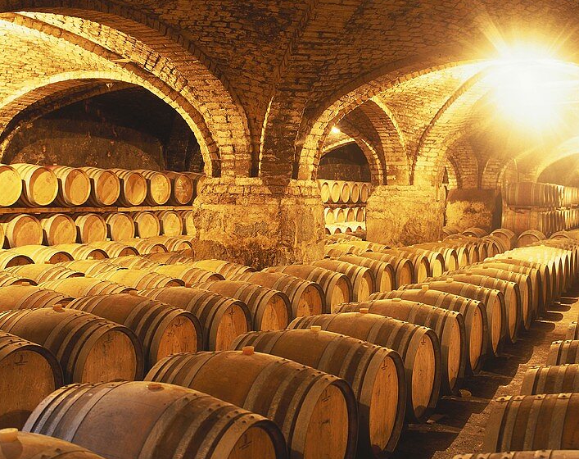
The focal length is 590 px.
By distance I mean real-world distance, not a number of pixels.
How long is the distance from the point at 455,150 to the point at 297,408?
1521cm

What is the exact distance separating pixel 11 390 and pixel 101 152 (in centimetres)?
1078

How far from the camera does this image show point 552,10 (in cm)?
592

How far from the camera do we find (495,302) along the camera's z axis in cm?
549

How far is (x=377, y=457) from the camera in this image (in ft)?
10.8

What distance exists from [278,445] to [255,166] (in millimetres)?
6644

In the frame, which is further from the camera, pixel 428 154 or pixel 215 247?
pixel 428 154

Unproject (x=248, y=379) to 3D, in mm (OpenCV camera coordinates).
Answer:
(-186, 690, 2817)

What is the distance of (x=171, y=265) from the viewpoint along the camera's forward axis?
6582mm

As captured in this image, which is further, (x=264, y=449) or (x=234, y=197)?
(x=234, y=197)

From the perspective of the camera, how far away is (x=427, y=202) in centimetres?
1309

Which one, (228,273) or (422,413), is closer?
(422,413)

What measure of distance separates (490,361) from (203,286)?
2.83 meters

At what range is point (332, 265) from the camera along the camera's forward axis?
22.8 feet

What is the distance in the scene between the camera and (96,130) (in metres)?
13.0

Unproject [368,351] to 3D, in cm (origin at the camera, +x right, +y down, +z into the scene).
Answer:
(44, 66, 328)

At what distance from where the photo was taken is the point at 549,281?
8146mm

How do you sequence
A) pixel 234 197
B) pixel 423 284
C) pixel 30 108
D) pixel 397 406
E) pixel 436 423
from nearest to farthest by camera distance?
pixel 397 406 < pixel 436 423 < pixel 423 284 < pixel 234 197 < pixel 30 108

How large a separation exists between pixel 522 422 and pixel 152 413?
147 cm

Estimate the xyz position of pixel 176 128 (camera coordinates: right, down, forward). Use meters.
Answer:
(-2.74, -2.47, 14.41)

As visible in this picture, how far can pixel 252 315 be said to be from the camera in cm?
483

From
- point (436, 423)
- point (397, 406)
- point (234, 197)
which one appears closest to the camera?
point (397, 406)

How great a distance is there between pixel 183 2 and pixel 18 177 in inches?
138
